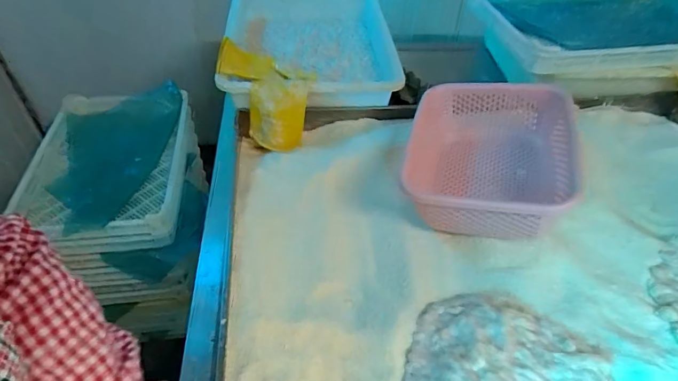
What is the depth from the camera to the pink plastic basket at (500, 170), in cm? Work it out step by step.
Opposite edges: (402, 164), (579, 164)
Real size across the view ~ 27.3 cm
Size in pixels = 579 - 402 = 177 px
Focal length ~ 430 px
Distance = focal length * real size / size in pixels = 430 * 27.3 / 177 = 66.3 cm
